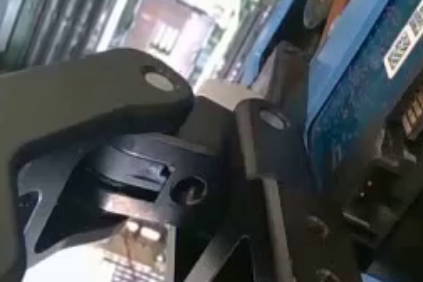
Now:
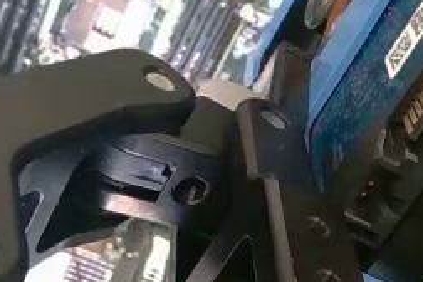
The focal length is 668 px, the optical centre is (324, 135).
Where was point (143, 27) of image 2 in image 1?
[199, 45]
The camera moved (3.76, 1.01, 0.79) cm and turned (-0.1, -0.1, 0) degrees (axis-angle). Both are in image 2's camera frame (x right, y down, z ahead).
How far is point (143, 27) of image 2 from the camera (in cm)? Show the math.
In image 1: (199, 45)
Lens distortion: small
Corrected for the turn = (199, 45) rotated by (0.1, 0.1, 0) degrees = (200, 44)
Disparity in x = 200 - 143 = 57 px
Pixels from centre = 200 - 324 = -124 px
Depth = (focal length * move right - pixels from centre * move ahead) / disparity = (668 * 3.76 - (-124) * 0.79) / 57 = (2511.68 - (-97.96)) / 57 = 2609.64 / 57 = 45.8 cm
